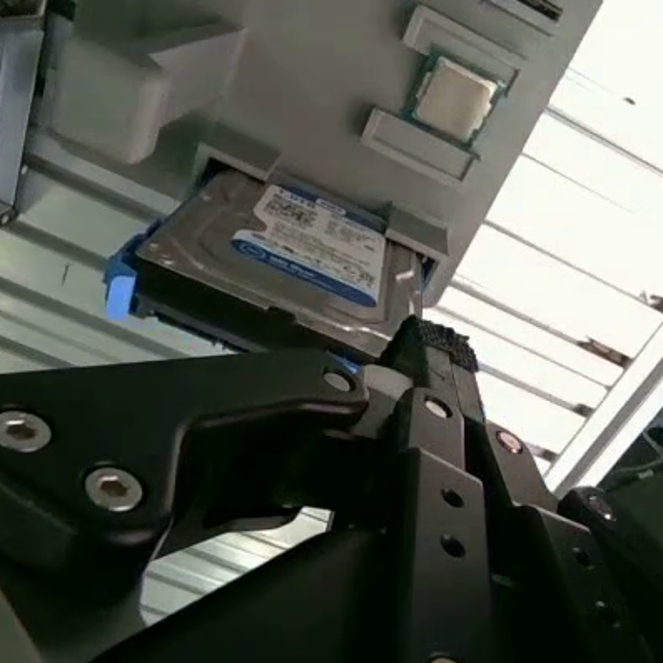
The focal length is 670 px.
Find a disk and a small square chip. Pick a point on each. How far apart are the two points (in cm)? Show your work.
Disk: pixel (298, 251), depth ≈ 26.2 cm
Small square chip: pixel (451, 97), depth ≈ 30.7 cm
Difference in the image plane ≈ 10.4 cm
Depth difference = 30.7 − 26.2 = 4.5 cm
Distance = √(difference in the image plane² + depth difference²) = √(10.4² + 4.5²) = 11.3 cm
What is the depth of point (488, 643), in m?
0.071
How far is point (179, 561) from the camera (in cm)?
50.6
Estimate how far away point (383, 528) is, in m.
0.095
